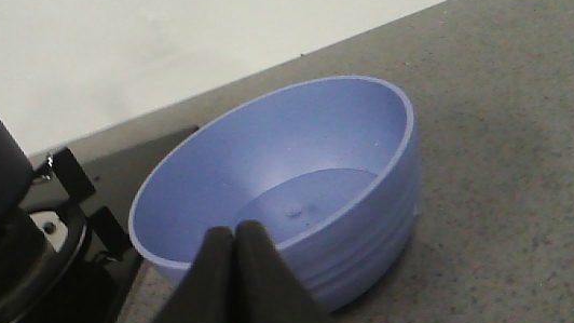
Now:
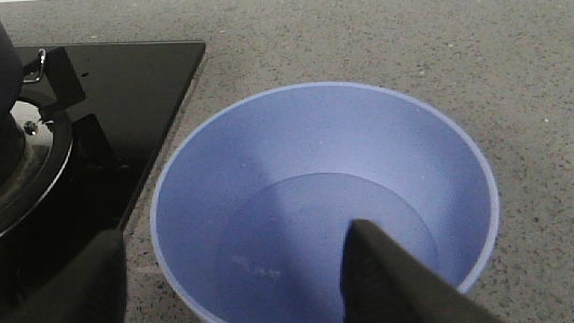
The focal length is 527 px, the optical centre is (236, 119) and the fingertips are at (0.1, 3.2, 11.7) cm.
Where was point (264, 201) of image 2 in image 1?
[251, 213]
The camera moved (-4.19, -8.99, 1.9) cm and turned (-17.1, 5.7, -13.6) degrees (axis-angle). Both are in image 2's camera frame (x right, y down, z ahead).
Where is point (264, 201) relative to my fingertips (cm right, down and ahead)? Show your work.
In image 1: (251, 213)
Lens distortion: small
Corrected for the turn = (251, 213) rotated by (17.1, -5.7, 13.6) degrees = (195, 50)
Disparity in y = 50 − 201 = -151 px
Pixels from centre = 50 − 119 = -69 px
Depth = (focal length × move down − pixels from centre × move ahead) ÷ disparity = (527 × (-8.99) − (-69) × 1.9) ÷ (-151) = (-4737.73 − (-131.1)) ÷ (-151) = -4606.63 ÷ (-151) = 30.5 cm
Right of the camera = (x − centre x) × depth ÷ focal length = (264 − 236) × 30.5 ÷ 527 = 1.6 cm
Down from the camera = (y − centre y) × depth ÷ focal length = (201 − 119) × 30.5 ÷ 527 = 4.7 cm
From the fingertips = (right, down, depth) − fingertips = (1.6, 4.7, 30.5) − (0.1, 3.2, 11.7) = (1.5, 1.5, 18.8) cm
Between the fingers? no
